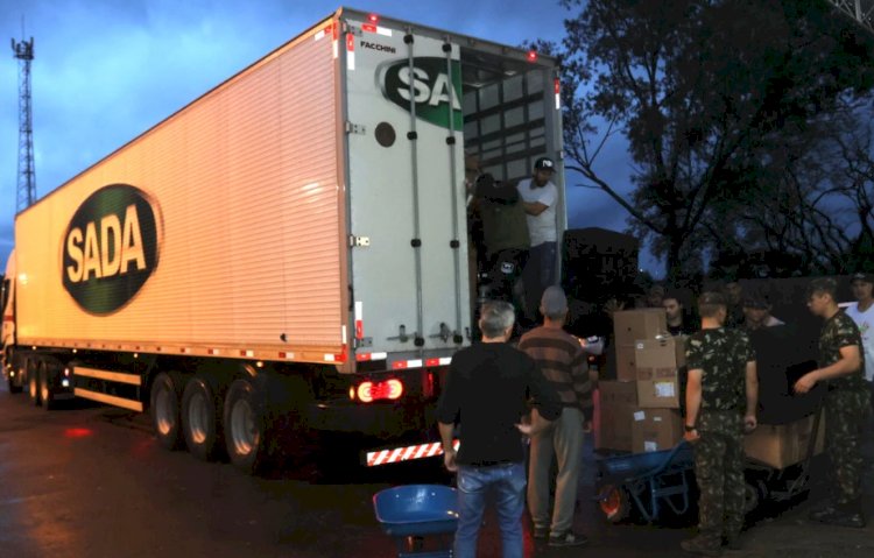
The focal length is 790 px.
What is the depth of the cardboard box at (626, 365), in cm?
723.4
